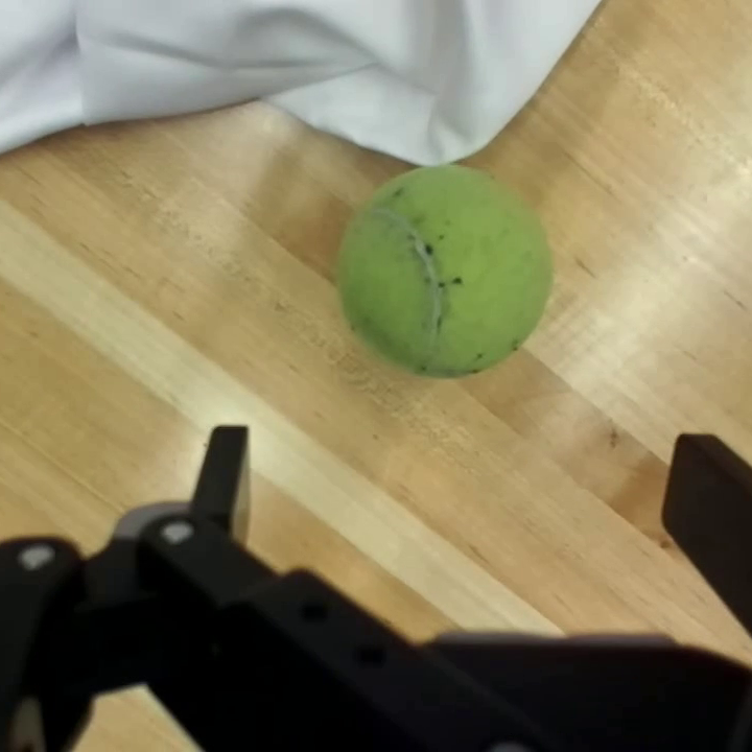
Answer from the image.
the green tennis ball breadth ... 60 millimeters.
